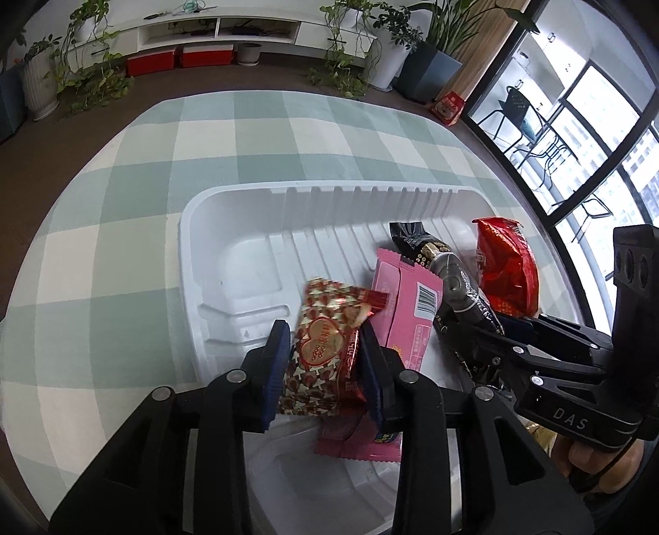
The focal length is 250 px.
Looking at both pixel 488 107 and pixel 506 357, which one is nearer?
pixel 506 357

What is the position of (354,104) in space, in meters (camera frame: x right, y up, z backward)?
(0.041, 0.198, -0.271)

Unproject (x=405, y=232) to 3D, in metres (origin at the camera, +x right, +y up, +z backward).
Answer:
(0.056, 0.021, -0.165)

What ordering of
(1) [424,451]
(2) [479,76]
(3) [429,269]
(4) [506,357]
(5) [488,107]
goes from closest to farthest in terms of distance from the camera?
(1) [424,451] < (4) [506,357] < (3) [429,269] < (2) [479,76] < (5) [488,107]

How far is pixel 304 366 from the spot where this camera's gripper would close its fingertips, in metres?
0.024

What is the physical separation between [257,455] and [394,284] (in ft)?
0.374

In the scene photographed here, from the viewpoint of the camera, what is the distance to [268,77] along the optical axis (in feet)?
3.974

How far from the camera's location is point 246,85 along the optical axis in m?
1.105

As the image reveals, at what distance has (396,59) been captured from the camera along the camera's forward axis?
1324 mm

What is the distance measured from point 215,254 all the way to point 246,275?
22mm

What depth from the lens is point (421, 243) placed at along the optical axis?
0.160m

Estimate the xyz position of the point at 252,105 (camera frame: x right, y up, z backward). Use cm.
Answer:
(-7.1, 16.3, -21.9)

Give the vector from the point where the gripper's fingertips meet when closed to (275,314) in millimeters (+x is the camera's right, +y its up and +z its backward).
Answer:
(-25, 7, -7)

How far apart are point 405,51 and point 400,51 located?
0.157ft

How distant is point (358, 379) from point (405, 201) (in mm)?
140

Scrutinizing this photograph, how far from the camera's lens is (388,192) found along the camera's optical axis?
17.5cm

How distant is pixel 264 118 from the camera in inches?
8.47

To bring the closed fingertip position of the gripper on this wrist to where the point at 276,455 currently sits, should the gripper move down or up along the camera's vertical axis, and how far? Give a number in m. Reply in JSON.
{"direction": "down", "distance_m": 0.060}

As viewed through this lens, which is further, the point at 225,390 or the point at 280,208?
the point at 280,208

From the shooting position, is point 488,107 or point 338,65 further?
point 488,107

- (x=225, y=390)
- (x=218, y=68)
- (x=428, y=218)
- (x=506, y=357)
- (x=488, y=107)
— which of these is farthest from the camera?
(x=488, y=107)

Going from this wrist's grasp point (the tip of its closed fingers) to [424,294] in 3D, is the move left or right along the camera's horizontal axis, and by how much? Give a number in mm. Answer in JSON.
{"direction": "right", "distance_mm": 57}

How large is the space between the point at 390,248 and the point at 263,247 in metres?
0.092

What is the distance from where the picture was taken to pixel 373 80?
151.1 centimetres

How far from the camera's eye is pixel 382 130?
26.9 centimetres

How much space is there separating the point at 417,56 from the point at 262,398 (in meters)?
2.168

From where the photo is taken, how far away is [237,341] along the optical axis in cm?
12.1
